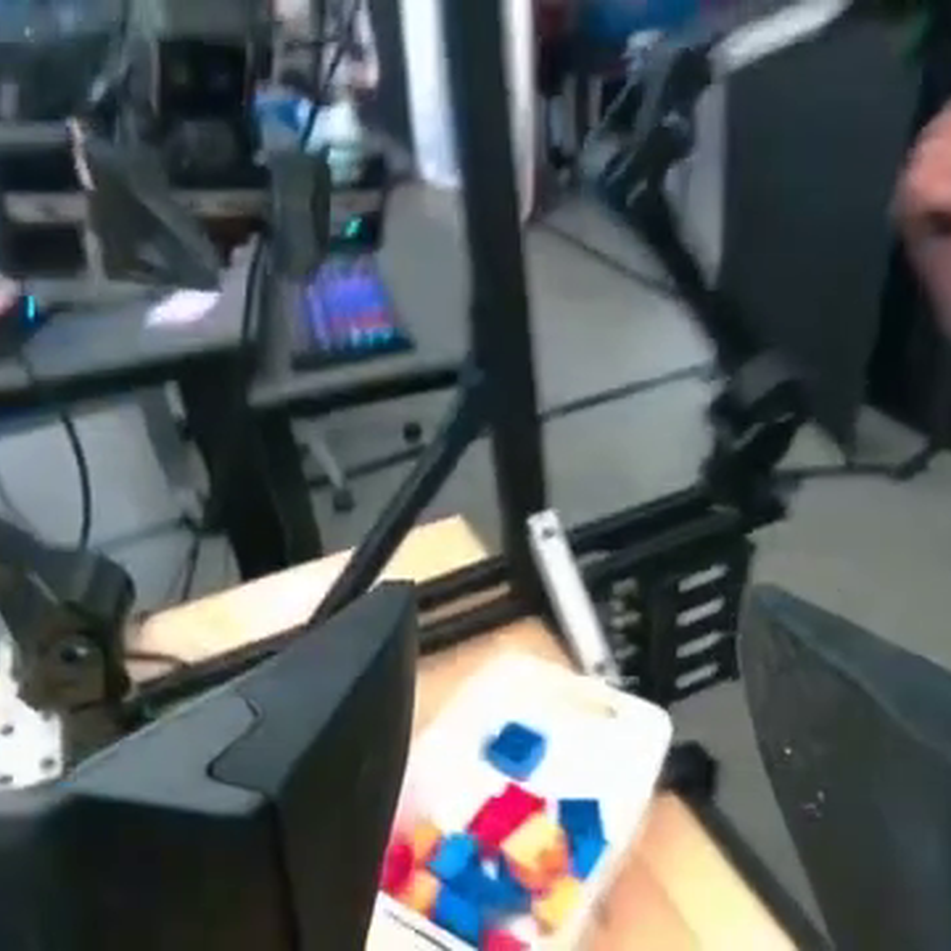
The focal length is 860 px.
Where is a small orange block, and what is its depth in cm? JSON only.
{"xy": [556, 902], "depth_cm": 48.5}
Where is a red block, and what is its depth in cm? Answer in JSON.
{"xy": [508, 809], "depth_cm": 53.9}
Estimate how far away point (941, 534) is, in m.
2.040
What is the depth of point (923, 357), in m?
2.319
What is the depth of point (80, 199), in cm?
37.3
